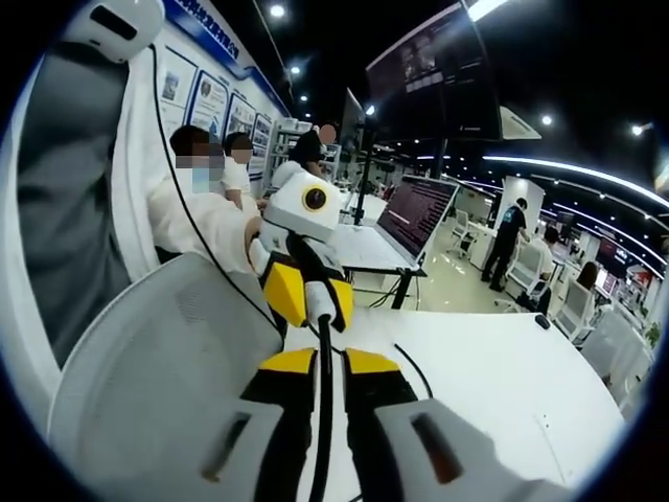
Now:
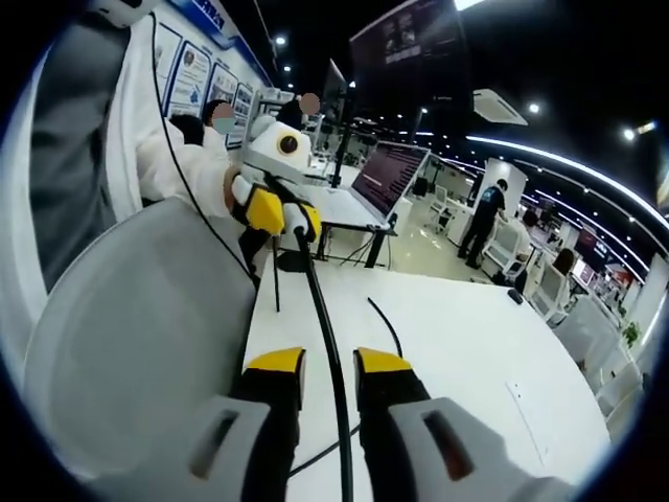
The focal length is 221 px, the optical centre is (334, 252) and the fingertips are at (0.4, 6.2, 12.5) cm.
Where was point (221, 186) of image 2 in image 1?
[241, 242]
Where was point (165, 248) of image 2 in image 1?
[187, 305]
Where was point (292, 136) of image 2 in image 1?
[318, 188]
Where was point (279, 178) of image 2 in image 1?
[305, 237]
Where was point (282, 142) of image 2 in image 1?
[308, 196]
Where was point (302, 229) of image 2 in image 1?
[328, 317]
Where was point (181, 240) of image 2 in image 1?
[202, 296]
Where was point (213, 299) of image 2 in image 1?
[239, 355]
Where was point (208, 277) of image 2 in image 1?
[232, 334]
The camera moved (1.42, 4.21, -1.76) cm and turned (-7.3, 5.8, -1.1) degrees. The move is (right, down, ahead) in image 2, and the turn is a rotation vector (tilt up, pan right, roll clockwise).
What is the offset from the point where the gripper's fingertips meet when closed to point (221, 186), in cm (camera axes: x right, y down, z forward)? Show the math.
Same point in image 1: (241, 242)
Lens distortion: too large to triangulate
Depth by eye ≈ 26.9 cm
Right of the camera ≈ -15.7 cm
Down from the camera ≈ -9.2 cm
Offset = (right, down, depth) - fingertips = (-15.7, -9.2, 26.9) - (0.4, 6.2, 12.5) = (-16.1, -15.4, 14.4) cm
Is that point where the fingertips would close? no
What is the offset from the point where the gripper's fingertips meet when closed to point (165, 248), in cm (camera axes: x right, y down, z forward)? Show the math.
Same point in image 1: (187, 305)
Lens distortion: too large to triangulate
Depth by eye ≈ 21.9 cm
Right of the camera ≈ -21.2 cm
Down from the camera ≈ -0.5 cm
Offset = (right, down, depth) - fingertips = (-21.2, -0.5, 21.9) - (0.4, 6.2, 12.5) = (-21.6, -6.7, 9.4) cm
Is that point where the fingertips would close? no
